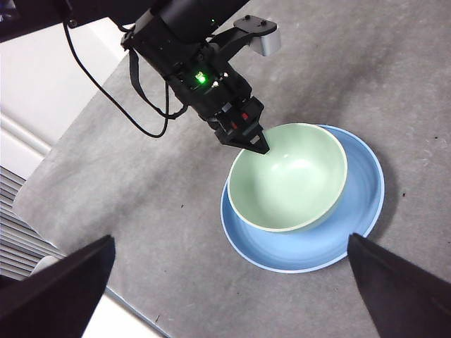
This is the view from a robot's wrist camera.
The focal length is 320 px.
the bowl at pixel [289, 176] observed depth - 407 millimeters
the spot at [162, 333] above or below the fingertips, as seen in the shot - below
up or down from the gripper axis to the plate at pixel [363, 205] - down
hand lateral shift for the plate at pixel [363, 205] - 147 millimeters right
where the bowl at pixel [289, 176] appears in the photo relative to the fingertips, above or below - above
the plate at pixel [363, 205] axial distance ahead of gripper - 212 millimeters
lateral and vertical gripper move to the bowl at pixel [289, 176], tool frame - 74 millimeters right / 85 millimeters down
